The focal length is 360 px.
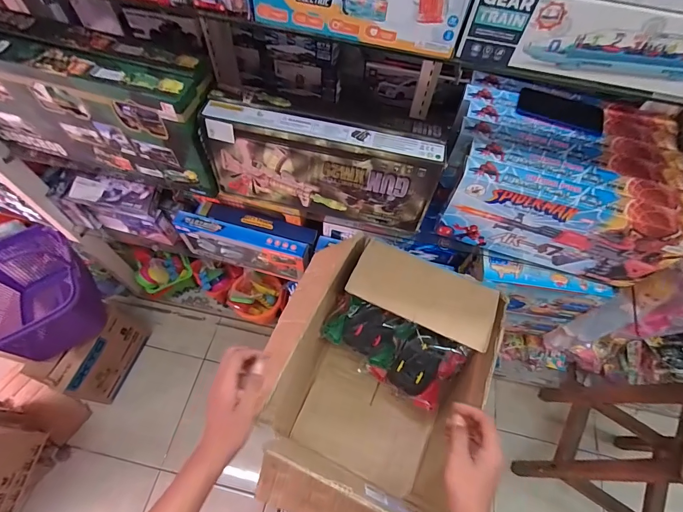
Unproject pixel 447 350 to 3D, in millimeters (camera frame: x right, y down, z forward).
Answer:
(218, 195, 747)

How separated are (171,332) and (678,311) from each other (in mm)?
1704

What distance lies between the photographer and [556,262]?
0.747 metres

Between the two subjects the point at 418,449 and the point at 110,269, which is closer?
the point at 418,449

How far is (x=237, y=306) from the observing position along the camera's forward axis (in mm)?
1281

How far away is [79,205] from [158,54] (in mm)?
570

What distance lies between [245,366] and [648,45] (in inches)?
24.33

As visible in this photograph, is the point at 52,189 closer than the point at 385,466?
No

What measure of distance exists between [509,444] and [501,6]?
152.6 centimetres

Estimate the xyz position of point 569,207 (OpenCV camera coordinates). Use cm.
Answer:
(38.6, -8.2, 61.6)

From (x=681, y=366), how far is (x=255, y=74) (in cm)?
171.8

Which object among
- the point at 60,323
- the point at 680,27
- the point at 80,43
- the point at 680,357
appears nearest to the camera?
the point at 680,27

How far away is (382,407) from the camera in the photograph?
2.628 feet

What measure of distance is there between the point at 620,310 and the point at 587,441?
0.622 meters

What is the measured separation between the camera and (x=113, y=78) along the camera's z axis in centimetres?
59.5

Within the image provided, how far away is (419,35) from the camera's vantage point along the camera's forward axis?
0.421 meters

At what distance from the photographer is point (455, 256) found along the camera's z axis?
0.904 meters

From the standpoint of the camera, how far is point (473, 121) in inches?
26.99

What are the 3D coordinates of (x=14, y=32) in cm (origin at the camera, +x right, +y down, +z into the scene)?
(-57.0, -38.9, 63.5)

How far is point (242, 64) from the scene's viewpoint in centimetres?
92.2

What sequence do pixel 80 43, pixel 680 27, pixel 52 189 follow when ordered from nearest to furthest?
pixel 680 27 → pixel 80 43 → pixel 52 189

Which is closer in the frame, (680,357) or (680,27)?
(680,27)

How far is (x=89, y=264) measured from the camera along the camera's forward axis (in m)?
1.289
